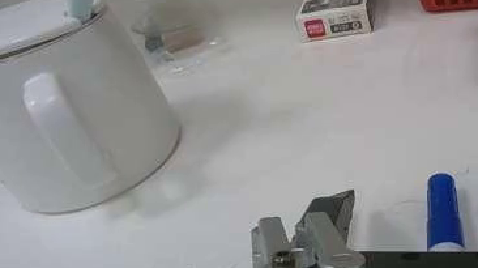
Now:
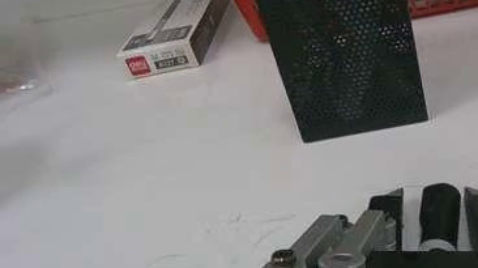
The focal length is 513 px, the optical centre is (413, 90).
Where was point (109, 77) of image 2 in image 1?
[284, 39]
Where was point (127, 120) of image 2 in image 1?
[316, 78]
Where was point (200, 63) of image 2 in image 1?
[372, 29]
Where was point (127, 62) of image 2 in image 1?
[305, 24]
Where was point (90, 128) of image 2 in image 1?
[282, 84]
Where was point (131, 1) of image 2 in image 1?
out of view
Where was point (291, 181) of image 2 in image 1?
out of view
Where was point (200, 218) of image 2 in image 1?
[423, 170]
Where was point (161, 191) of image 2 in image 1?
[373, 143]
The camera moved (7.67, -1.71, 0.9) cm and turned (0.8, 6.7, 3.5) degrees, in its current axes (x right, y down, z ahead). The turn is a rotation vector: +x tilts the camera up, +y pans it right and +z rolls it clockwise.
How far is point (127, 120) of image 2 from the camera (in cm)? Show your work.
Match in image 1: (316, 78)
Lens distortion: small
Corrected for the turn = (316, 78) rotated by (-0.8, -6.7, -3.5) degrees = (252, 93)
Parallax in x = 252 − 127 = 125 px
Pixels from centre = 252 − 413 = -161 px
Depth = (focal length × move right − pixels from centre × move ahead) ÷ parallax = (513 × 7.67 − (-161) × 0.9) ÷ 125 = (3934.71 − (-144.9)) ÷ 125 = 4079.61 ÷ 125 = 32.6 cm
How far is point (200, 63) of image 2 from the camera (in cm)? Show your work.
Match in image 1: (372, 29)
Lens distortion: small
Corrected for the turn = (372, 29) rotated by (-0.8, -6.7, -3.5) degrees = (307, 40)
Parallax in x = 307 − 200 = 107 px
Pixels from centre = 307 − 413 = -106 px
Depth = (focal length × move right − pixels from centre × move ahead) ÷ parallax = (513 × 7.67 − (-106) × 0.9) ÷ 107 = (3934.71 − (-95.4)) ÷ 107 = 4030.11 ÷ 107 = 37.7 cm
